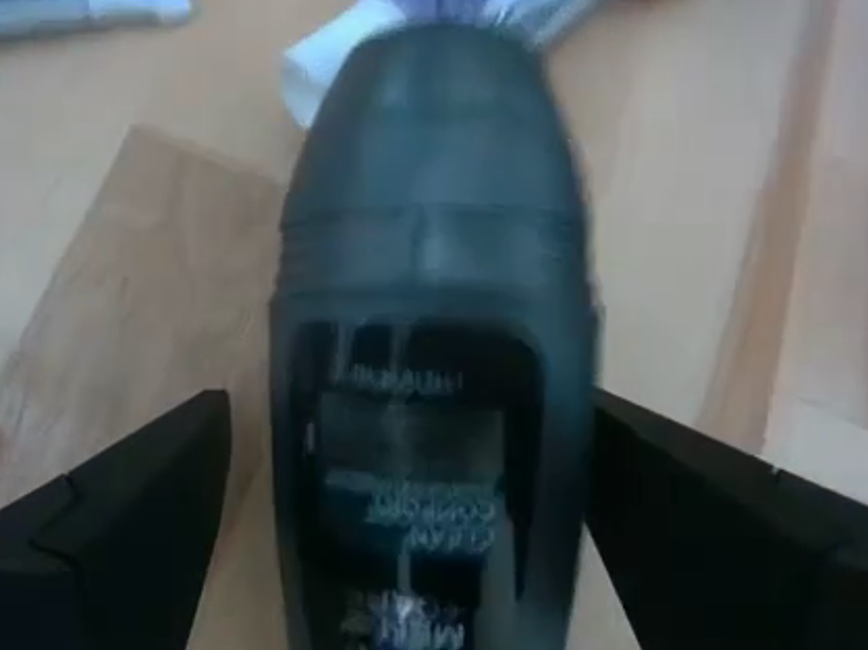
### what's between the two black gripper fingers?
a dark roll-on deodorant bottle

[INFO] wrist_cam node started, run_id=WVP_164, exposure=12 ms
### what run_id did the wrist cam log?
The run_id is WVP_164.

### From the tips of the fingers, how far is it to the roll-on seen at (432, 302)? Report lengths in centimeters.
about 3.6 centimeters

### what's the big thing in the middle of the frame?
It's a dark grey-green deodorant bottle with a black label.

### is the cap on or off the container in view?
The cap is on.

